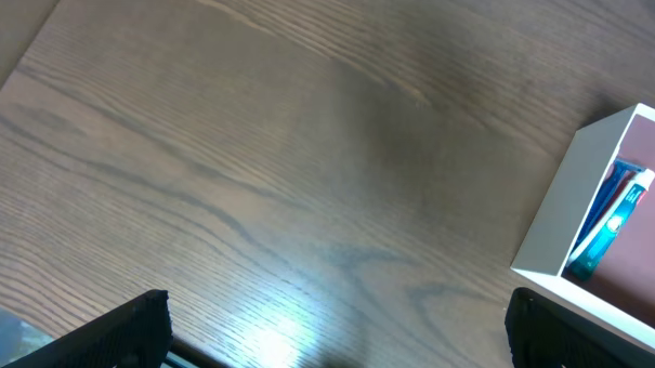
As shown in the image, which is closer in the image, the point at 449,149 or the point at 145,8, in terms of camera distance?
the point at 449,149

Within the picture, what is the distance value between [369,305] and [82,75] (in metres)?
0.47

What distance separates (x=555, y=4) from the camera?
0.45 meters

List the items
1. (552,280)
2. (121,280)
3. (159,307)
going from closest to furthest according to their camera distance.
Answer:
(159,307)
(552,280)
(121,280)

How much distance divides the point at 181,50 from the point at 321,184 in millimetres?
254

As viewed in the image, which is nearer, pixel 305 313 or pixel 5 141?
pixel 305 313

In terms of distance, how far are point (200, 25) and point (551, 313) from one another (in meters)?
0.50

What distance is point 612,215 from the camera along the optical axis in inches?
15.09

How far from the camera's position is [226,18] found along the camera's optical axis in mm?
460

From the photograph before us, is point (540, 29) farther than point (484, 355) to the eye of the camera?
Yes

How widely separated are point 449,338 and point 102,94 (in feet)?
1.70

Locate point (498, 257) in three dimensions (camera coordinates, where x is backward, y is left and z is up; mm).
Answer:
(-402, -198, -84)

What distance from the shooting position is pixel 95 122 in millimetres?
446

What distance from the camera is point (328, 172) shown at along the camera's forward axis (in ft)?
1.39

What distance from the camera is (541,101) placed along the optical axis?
42.8 cm

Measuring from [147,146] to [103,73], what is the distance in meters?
0.12

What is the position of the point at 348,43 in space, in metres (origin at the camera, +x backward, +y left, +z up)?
(-0.449, -0.026, 0.179)

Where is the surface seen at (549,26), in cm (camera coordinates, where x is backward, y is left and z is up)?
(-44.2, -28.4, 20.2)

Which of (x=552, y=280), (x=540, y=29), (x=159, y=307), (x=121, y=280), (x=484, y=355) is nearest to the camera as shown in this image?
(x=159, y=307)

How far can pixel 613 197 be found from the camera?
1.279 feet

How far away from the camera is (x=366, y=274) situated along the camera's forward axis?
40.5cm

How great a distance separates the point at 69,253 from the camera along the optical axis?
422 mm

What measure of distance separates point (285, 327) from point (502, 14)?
47.3 centimetres
